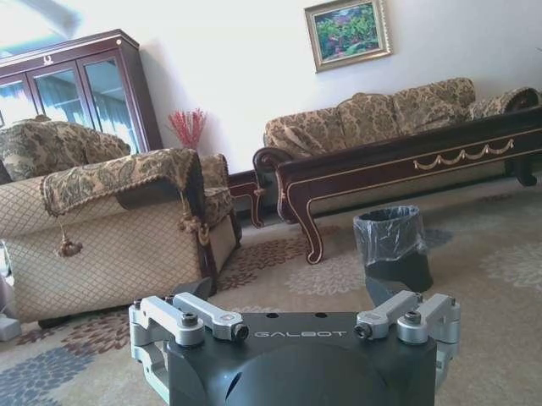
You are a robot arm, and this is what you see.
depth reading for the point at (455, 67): 3.41m.
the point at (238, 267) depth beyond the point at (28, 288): 0.38m.
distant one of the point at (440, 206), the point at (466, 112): The point at (466, 112).
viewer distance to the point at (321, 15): 3.40m.
